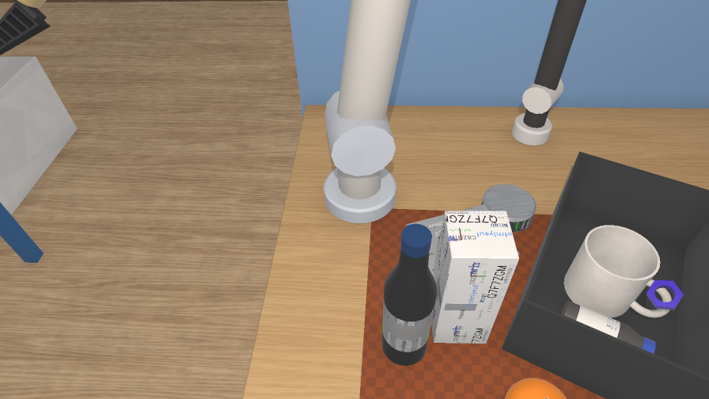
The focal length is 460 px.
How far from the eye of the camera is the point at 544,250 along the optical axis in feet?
1.873

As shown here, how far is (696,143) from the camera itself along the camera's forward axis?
0.888 metres

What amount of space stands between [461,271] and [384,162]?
0.243 metres

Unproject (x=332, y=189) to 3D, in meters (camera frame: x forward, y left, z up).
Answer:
(0.776, 0.037, 0.017)

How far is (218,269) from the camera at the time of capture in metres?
1.629

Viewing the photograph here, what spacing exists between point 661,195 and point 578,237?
0.129 meters

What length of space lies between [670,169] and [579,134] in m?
0.168

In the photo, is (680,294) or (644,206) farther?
(644,206)

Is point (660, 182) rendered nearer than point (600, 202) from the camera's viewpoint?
Yes

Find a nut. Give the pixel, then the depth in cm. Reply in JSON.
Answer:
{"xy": [663, 285], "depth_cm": 55.9}

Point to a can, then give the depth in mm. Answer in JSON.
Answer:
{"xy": [511, 203], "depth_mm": 743}

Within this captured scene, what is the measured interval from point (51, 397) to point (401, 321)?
131.4cm

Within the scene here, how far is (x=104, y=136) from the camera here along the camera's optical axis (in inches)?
85.89

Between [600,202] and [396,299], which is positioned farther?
[600,202]

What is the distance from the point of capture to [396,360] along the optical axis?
591mm

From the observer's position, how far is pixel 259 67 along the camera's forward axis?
8.486ft

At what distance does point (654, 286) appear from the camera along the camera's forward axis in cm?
56.1

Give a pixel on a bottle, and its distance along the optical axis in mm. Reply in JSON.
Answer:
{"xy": [409, 299], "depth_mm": 490}

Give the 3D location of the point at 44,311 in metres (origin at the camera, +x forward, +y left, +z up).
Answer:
(1.529, 1.036, -0.374)

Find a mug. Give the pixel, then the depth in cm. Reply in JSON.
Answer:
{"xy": [619, 260], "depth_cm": 66.0}

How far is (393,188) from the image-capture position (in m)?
0.775
